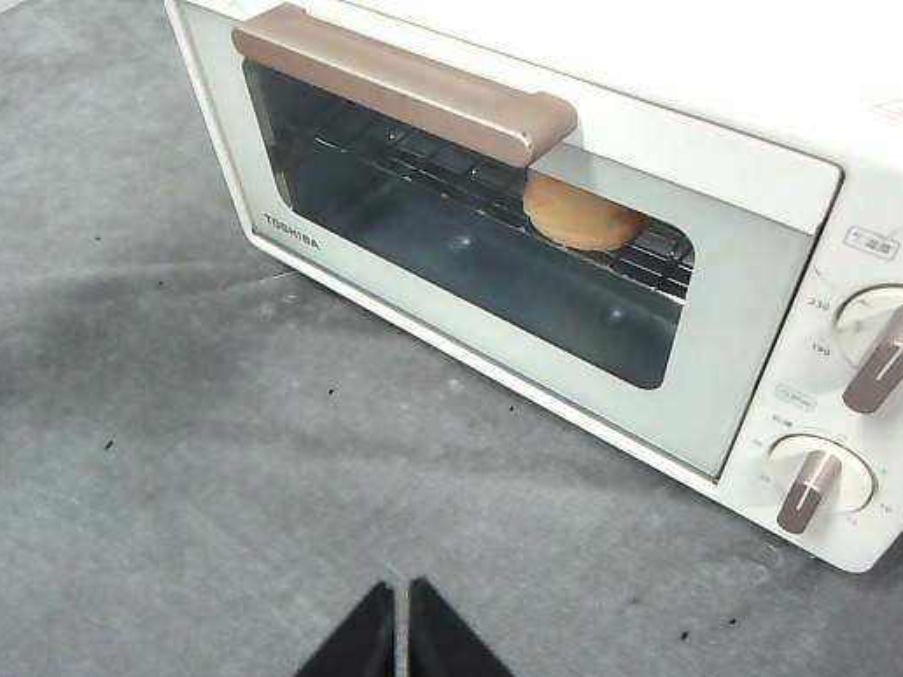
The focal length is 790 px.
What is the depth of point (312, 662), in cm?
9.5
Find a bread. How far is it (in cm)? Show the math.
Position in the image: (567, 214)
Edge pixels: (524, 197), (628, 239)
Span in the image = sqrt((628 - 524)^2 + (239 - 197)^2) = 112 px
Actual span: about 4.8 cm
Depth = focal length * actual span / span in the image = 790 * 4.8 / 112 = 33.9 cm
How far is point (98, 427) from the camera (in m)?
0.442
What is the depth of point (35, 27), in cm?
72.7
